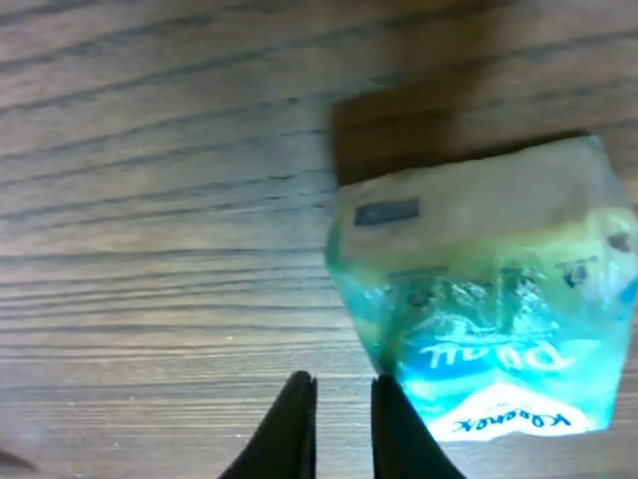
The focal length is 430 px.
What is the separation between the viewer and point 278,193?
9.6 cm

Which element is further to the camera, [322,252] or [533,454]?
[533,454]

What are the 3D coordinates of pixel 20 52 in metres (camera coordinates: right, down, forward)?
(-0.053, -0.033, 0.081)

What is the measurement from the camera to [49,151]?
9.5cm

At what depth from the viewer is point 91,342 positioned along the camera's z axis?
5.69 inches

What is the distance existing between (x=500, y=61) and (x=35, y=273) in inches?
4.96

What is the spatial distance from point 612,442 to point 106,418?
20.5 cm

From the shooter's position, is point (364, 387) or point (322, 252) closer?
point (322, 252)

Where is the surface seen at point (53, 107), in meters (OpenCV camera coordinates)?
(-0.051, -0.026, 0.087)

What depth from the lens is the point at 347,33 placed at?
7.2 cm

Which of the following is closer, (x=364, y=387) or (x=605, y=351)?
(x=605, y=351)

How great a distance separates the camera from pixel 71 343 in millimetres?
146

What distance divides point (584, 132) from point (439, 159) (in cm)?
2.8

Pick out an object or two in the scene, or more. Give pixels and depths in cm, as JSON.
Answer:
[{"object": "packet", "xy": [493, 306], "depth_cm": 7.1}]

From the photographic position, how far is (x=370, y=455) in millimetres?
187

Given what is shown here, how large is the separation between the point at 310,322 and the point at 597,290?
0.08 meters

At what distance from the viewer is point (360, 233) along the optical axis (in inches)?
2.97

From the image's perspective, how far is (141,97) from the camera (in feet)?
0.28
